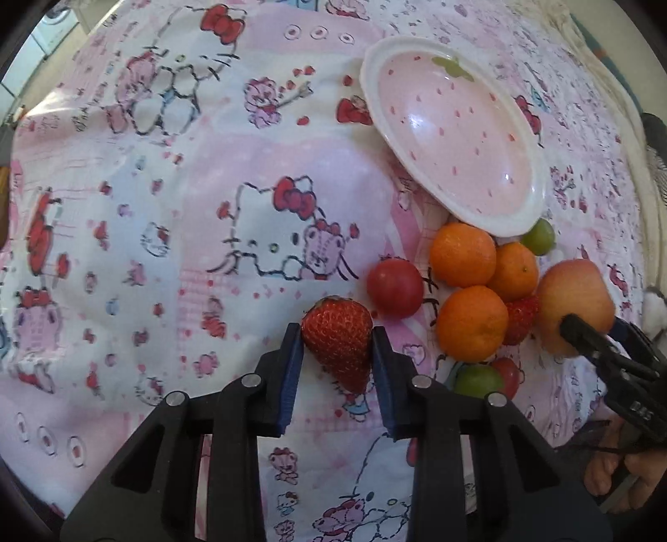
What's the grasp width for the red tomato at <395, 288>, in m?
0.031m
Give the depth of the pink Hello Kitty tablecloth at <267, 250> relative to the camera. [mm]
123mm
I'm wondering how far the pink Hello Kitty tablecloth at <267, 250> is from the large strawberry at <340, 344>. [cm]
5.7cm
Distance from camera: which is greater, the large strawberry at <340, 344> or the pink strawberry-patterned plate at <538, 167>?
the pink strawberry-patterned plate
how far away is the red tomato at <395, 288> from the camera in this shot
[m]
0.130m
